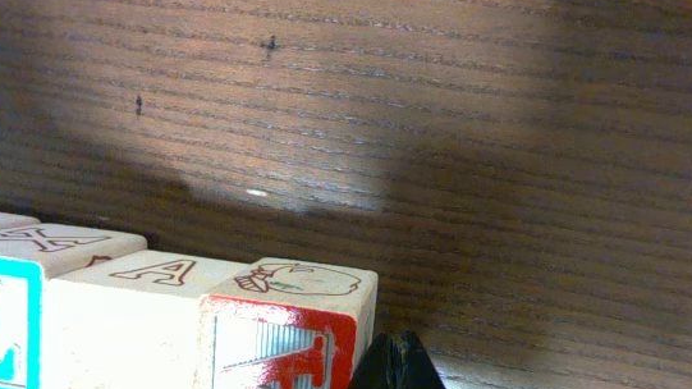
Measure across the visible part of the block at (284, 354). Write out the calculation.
Real span ≈ 3.0 cm
Opposite edges: (199, 347), (357, 361)
Span in pixels = √((357 − 199)² + (361 − 347)²) = 159 px
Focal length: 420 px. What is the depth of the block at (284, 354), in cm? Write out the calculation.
Distance = focal length × real span ÷ span in pixels = 420 × 3.0 ÷ 159 = 7.9 cm
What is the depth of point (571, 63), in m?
0.09
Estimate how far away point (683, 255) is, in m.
0.09
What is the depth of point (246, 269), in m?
0.09
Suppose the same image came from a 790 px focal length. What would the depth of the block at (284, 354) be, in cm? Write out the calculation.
Distance = focal length × real span ÷ span in pixels = 790 × 3.0 ÷ 159 = 14.9 cm
